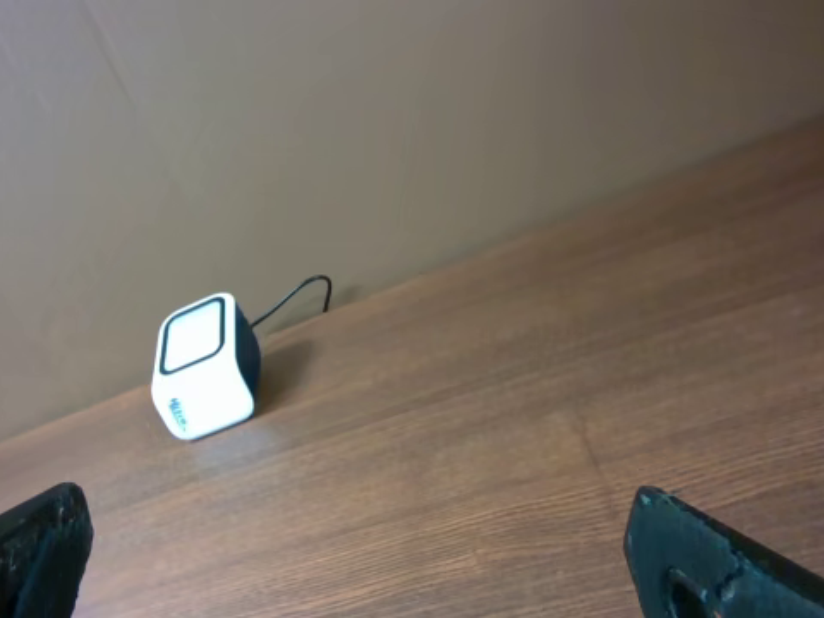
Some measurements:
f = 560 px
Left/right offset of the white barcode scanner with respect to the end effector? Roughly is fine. Left 0.14 meters.
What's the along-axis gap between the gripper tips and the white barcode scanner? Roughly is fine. 0.38 meters.
